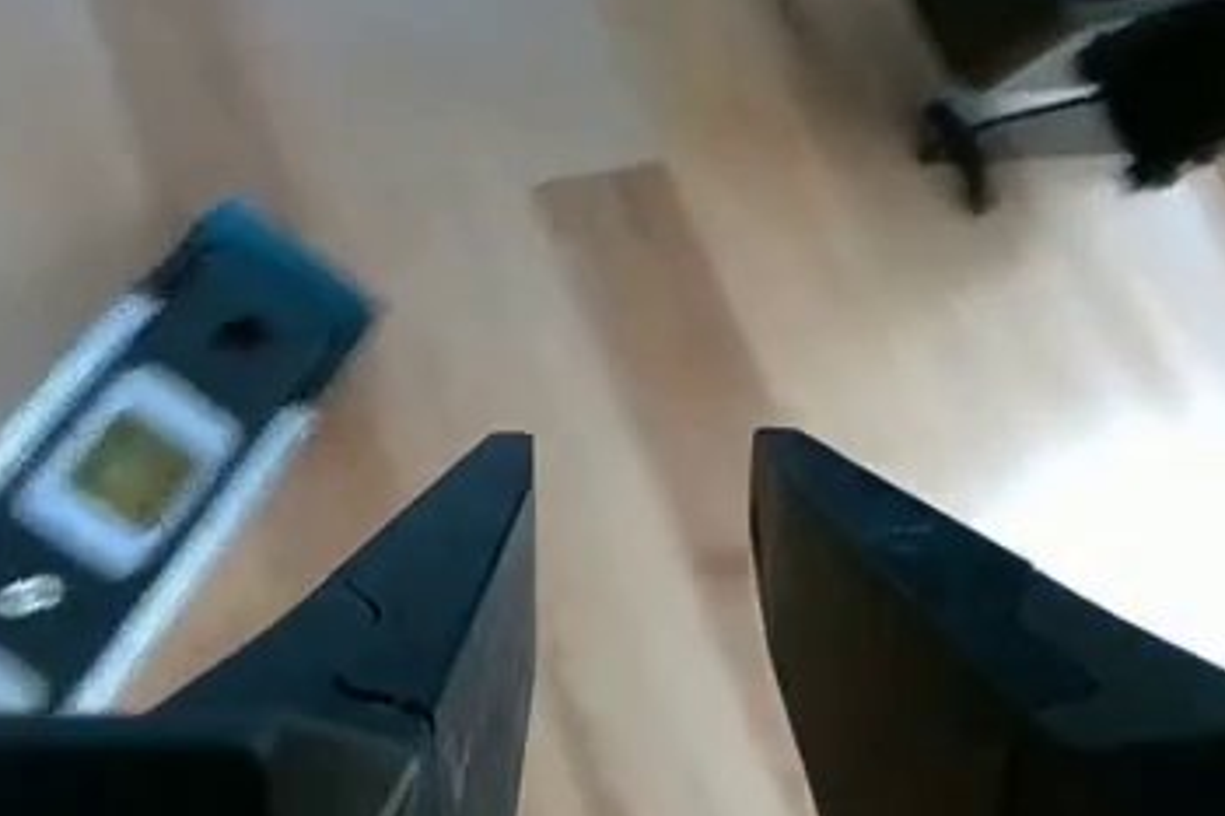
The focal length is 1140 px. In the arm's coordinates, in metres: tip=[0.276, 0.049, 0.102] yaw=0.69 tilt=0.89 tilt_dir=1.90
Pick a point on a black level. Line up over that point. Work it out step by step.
Black level: pixel (71, 527)
Going straight down, the gripper lands at: (335, 647)
Error right in the picture ~ -0.049 m
Error up in the picture ~ 0.013 m
Picture right, in the arm's axes = (cos(yaw), sin(yaw)) = (cos(0.69), sin(0.69)) = (0.771, 0.637)
Picture up, in the arm's axes = (-sin(yaw), cos(yaw)) = (-0.637, 0.771)
Move = error right * picture right + error up * picture up = -0.049 * (0.771, 0.637) + 0.013 * (-0.637, 0.771) = (-0.046, -0.021) m
Target = tip + move = (0.276, 0.049) + (-0.046, -0.021) = (0.230, 0.028) m
Distance to move = sqrt((-0.046)**2 + (-0.021)**2) = 0.051 m
Lined up before moving (within 0.02 m)? 0.051 >= 0.02, so no
